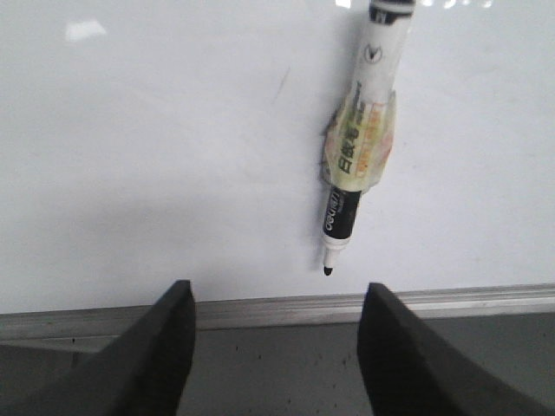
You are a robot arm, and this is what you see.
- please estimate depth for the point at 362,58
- 15.9 centimeters.
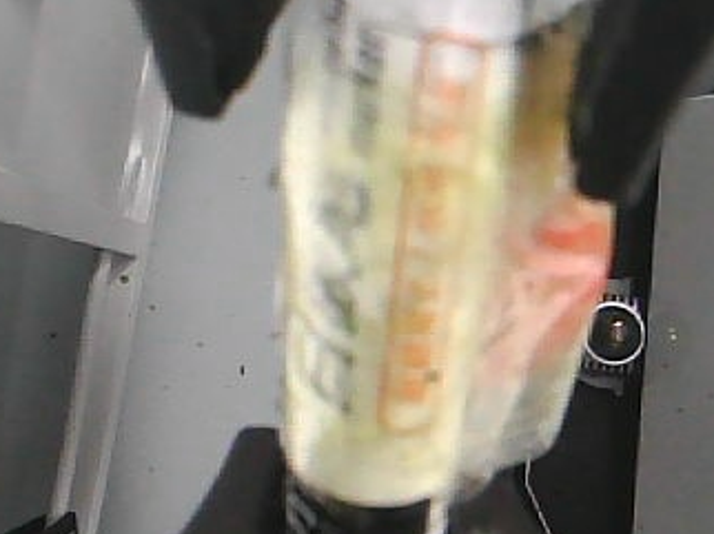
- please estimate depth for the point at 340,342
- 8.0 centimeters.
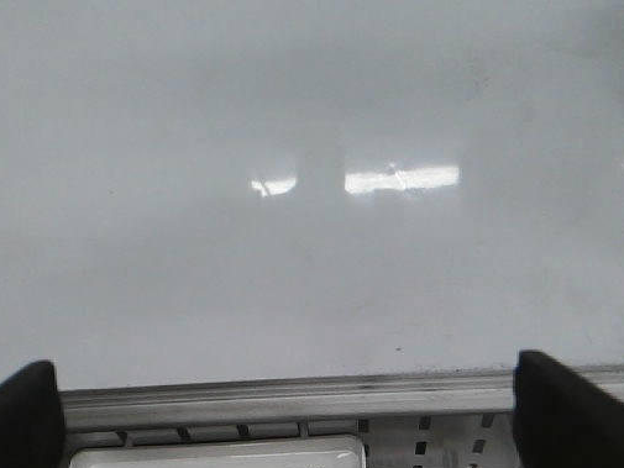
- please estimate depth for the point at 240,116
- 26.1 centimeters.
